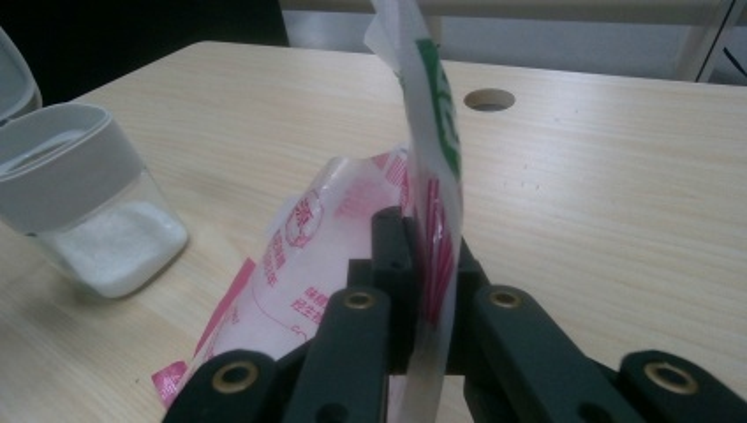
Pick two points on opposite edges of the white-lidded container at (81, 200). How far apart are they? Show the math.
Physical span ≈ 12.5 cm
Opposite edges: (23, 117), (136, 287)
Span in the image = √((136 - 23)² + (287 - 117)²) = 204 px
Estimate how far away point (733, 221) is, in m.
0.236
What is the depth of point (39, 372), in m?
0.224
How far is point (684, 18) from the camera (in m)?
1.225
